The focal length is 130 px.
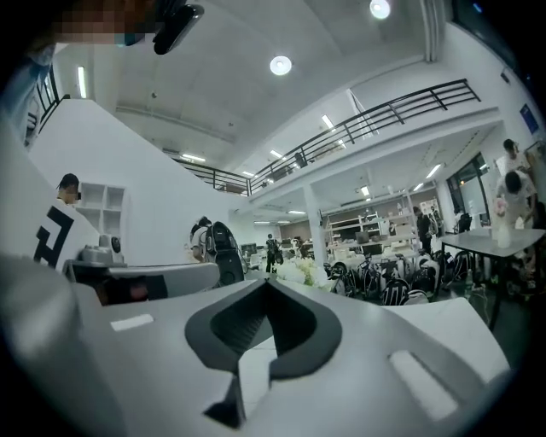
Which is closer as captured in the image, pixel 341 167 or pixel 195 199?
pixel 195 199

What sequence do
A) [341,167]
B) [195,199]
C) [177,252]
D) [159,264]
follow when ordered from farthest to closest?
[341,167] → [195,199] → [177,252] → [159,264]

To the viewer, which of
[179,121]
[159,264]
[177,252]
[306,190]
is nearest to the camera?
[159,264]

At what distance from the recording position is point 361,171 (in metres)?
2.56

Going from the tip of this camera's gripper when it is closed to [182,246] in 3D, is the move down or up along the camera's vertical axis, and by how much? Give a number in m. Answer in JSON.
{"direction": "down", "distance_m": 0.404}

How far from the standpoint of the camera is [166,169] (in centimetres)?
171.2

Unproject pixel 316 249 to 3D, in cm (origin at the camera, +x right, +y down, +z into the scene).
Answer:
(101.7, 75.7, 274.6)

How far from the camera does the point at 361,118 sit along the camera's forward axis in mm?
2459

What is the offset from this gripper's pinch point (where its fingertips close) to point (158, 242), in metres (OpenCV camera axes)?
(-1.547, 0.319, 1.320)

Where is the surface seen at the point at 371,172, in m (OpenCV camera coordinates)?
(2.564, -1.098, 2.693)

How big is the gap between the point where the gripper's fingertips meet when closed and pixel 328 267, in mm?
2478

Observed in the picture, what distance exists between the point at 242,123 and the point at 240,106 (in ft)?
2.49

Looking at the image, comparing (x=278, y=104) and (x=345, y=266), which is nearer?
(x=345, y=266)

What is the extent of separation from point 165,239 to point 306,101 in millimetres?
4813

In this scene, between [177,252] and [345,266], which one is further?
[345,266]

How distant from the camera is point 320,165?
272.6 cm

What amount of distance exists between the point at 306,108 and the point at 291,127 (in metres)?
1.59

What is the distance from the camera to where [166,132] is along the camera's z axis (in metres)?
4.01

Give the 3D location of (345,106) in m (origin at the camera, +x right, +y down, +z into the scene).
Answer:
(2.725, -4.024, 3.465)

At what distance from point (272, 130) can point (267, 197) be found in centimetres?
248.1

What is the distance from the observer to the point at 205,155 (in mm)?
5997

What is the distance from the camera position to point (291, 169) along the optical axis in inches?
149.15

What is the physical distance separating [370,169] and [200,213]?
3.74m

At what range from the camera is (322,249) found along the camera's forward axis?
8.833 feet

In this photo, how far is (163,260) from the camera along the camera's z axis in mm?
1416

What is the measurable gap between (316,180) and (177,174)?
283.4 centimetres

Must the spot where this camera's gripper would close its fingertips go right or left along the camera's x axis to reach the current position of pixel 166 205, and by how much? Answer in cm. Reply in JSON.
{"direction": "left", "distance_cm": 156.5}
